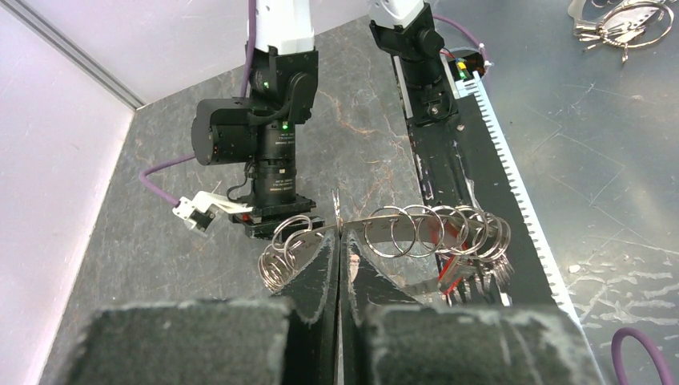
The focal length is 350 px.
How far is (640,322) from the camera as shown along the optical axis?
341 mm

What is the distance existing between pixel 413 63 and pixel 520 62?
0.176 meters

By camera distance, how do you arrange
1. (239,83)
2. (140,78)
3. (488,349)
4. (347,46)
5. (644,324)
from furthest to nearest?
(140,78) > (239,83) > (347,46) > (644,324) > (488,349)

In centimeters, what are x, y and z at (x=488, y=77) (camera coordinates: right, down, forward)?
(23.3, -18.9, 56.0)

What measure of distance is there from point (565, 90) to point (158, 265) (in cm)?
72.7

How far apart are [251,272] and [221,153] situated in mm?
244

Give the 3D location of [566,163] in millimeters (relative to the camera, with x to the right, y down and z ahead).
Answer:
(287, -39, 445)

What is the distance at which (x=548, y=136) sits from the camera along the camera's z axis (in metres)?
0.473

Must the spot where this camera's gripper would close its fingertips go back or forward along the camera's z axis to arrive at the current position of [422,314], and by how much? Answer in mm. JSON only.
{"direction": "back", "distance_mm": 116}

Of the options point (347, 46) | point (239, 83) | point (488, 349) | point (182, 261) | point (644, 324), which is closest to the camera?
point (488, 349)

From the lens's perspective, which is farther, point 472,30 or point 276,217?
point 472,30

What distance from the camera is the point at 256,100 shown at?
393 mm

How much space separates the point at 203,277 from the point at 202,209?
23.5 cm

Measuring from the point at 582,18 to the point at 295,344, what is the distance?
69.7cm

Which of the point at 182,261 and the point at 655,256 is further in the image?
the point at 182,261

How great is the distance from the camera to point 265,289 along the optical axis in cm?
51.8

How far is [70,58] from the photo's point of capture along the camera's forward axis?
829mm

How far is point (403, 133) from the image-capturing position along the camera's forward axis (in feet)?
1.867

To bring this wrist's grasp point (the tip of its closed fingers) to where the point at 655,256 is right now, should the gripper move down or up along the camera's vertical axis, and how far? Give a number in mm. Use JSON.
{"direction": "down", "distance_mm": 48}

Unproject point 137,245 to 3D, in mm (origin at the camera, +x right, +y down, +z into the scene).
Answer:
(-405, 102, 670)

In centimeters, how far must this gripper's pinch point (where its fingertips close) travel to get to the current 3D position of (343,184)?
41.3

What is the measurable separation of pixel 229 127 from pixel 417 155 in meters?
0.291

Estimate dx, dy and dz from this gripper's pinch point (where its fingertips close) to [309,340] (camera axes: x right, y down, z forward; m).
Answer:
(-0.003, 0.001, -0.103)

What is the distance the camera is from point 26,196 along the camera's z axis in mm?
673

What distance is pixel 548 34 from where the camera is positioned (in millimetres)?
558

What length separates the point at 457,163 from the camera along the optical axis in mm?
504

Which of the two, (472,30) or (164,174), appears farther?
(164,174)
